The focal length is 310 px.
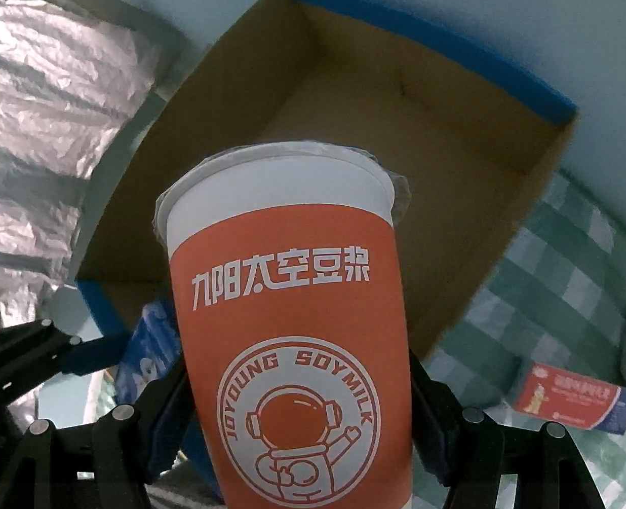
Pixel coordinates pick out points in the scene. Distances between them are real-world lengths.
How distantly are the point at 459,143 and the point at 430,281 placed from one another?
3.82 inches

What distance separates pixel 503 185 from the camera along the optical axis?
175mm

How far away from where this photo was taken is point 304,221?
0.074m

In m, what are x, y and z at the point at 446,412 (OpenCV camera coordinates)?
(0.038, 0.043, 0.073)

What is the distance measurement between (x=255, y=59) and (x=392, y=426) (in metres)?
0.219

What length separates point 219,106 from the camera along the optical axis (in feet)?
0.626

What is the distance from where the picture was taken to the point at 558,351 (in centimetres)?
15.7

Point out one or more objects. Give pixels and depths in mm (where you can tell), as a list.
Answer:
- green checked cloth (563, 273): 165 mm
- wipes pack (148, 354)

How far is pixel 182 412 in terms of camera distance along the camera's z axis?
0.259 ft

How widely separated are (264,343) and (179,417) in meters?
0.040

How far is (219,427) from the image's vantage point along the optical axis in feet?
0.230

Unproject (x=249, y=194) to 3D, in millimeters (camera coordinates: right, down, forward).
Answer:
(-16, -15, 76)

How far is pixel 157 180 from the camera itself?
193 mm

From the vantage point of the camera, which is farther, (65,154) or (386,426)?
(65,154)

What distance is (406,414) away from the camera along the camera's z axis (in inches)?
3.07

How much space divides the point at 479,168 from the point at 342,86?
0.121m

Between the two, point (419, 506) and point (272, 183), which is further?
point (419, 506)

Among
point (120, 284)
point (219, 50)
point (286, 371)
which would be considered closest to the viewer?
point (286, 371)
